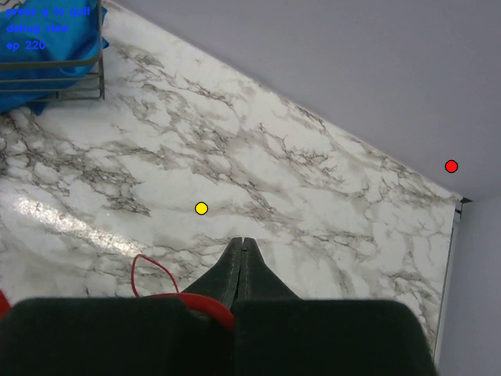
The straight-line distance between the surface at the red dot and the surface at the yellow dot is 50.4 cm.
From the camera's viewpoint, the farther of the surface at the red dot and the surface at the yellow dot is the surface at the red dot.
